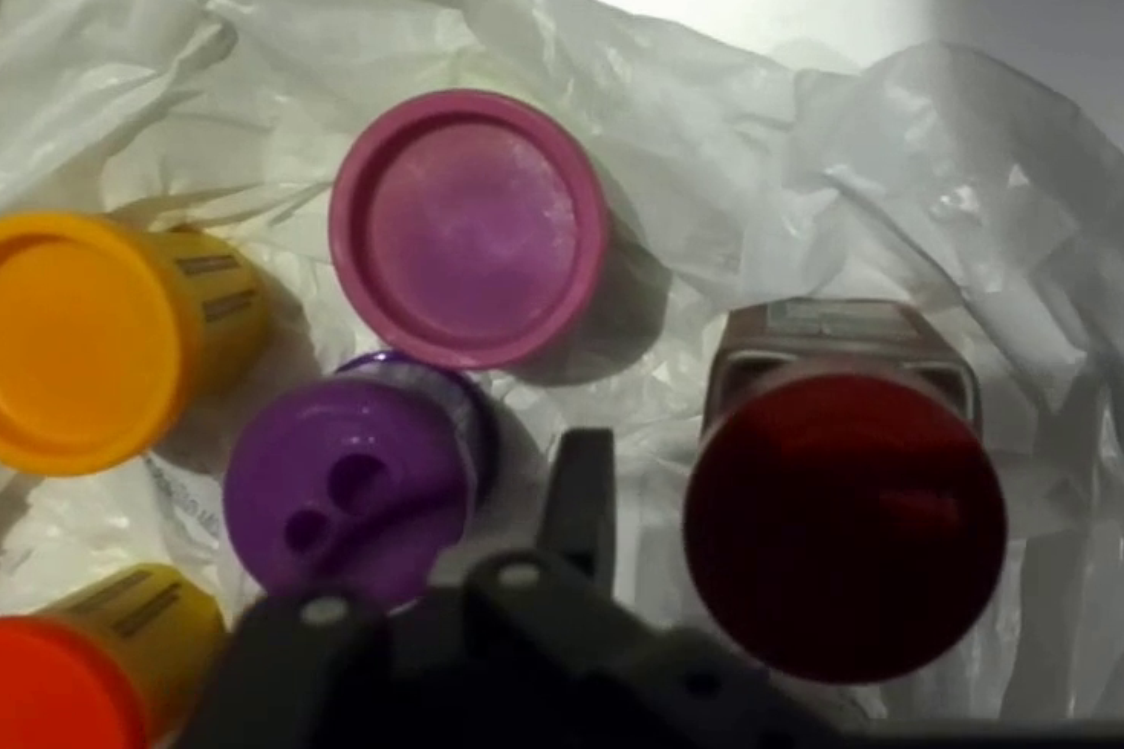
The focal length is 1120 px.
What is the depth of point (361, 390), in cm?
20.7
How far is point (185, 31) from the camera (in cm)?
22.5
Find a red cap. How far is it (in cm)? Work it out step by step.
Pixel: (843, 500)
Endpoints: (684, 527), (1007, 527)
Size in the image = 1007 - 684 = 323 px
Actual size: about 4.3 cm
Depth = focal length * actual size / size in the image = 1120 * 4.3 / 323 = 14.9 cm
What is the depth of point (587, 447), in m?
0.148
